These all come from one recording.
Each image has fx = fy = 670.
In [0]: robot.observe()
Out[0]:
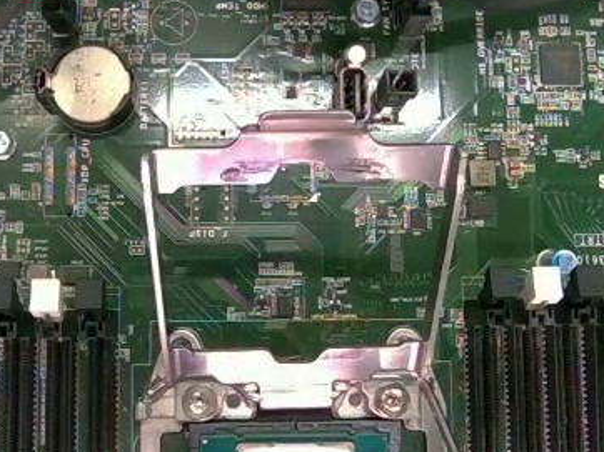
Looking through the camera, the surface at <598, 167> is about 18.0 cm away.
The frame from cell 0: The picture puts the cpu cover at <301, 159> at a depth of 17.0 cm.
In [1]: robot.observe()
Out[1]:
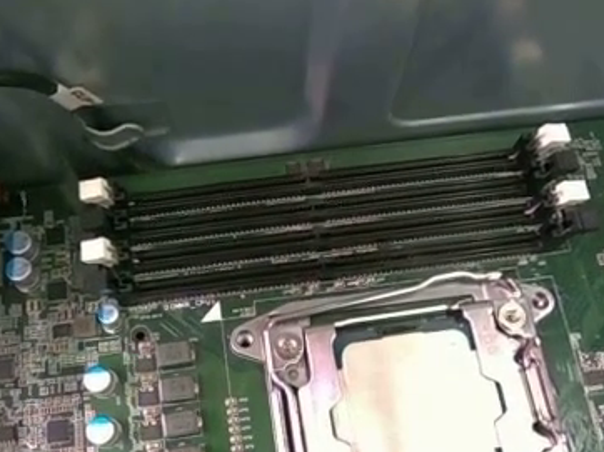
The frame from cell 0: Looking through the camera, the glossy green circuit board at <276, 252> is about 16.8 cm away.
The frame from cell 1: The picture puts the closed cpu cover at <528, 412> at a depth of 19.4 cm.
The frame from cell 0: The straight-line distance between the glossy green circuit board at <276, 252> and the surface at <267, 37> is 5.7 cm.
